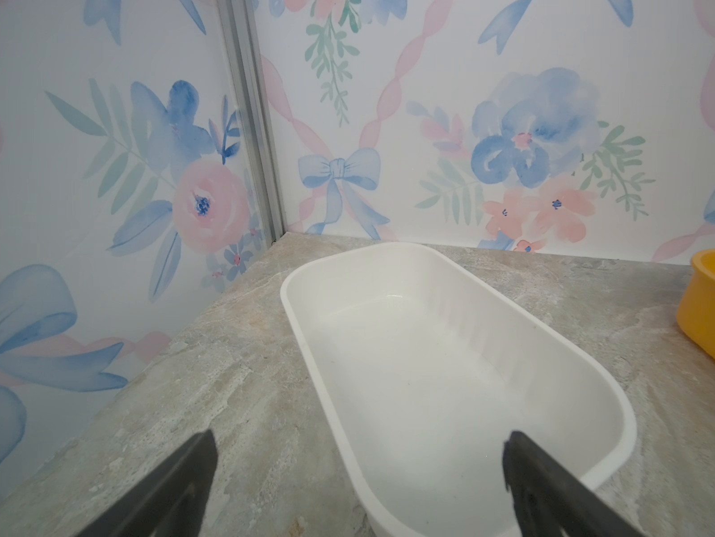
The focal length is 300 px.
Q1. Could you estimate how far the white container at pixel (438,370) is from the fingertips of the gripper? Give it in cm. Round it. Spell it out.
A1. nineteen centimetres

